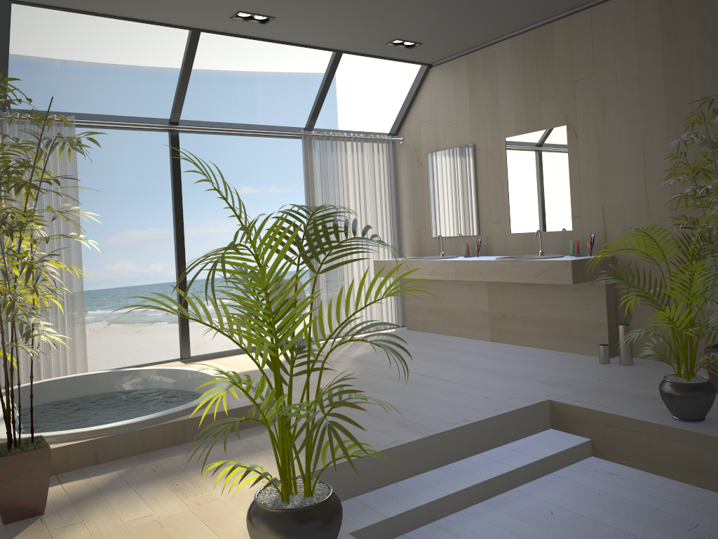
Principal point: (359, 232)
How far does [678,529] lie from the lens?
2.59 m

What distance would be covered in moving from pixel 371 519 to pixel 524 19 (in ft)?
13.6

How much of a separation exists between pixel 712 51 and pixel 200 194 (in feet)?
43.8

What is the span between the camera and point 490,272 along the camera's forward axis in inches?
202

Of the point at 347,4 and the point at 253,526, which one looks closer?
the point at 253,526

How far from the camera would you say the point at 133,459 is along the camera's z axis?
9.96ft

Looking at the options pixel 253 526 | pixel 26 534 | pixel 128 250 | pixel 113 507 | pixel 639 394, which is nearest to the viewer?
pixel 253 526

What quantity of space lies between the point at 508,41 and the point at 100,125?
359 cm

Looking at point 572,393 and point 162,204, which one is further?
point 162,204

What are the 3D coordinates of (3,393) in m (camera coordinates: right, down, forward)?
(-2.29, 1.04, 4.00)

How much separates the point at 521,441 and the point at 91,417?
2.55 metres

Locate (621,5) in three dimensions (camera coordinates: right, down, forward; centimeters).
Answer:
(197, -169, 465)

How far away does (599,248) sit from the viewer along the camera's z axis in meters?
4.89

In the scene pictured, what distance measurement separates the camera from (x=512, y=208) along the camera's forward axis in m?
5.60

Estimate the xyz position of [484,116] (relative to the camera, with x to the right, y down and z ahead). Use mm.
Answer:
(1174, -1088, 5823)

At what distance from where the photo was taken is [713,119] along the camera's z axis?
4.15 metres

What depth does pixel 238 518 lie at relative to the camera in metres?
2.32

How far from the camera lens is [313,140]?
6.17m

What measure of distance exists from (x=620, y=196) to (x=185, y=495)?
3.72 m

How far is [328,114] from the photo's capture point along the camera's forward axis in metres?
16.9

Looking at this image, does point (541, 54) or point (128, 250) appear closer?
point (541, 54)

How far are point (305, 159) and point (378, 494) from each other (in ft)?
12.6

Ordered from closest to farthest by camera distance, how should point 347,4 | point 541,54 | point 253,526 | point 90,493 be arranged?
point 253,526 < point 90,493 < point 347,4 < point 541,54
